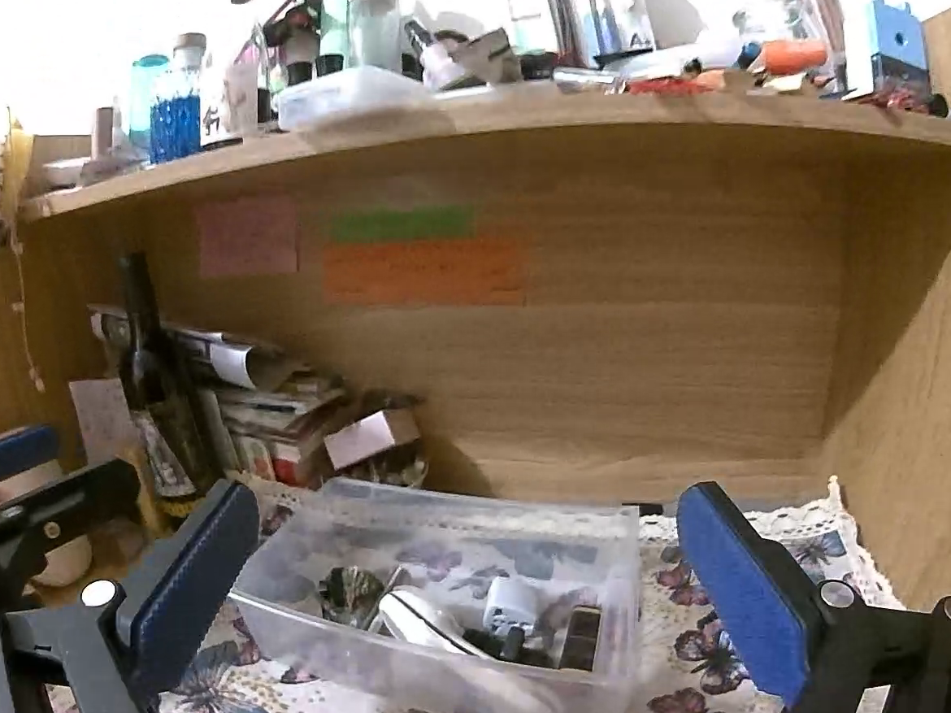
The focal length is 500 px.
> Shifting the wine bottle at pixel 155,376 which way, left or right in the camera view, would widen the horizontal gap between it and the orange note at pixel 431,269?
left
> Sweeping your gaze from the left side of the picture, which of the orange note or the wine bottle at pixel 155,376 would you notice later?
the orange note
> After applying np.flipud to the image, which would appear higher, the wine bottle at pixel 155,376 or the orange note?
the wine bottle
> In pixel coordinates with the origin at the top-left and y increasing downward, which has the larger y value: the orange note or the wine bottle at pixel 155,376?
the wine bottle
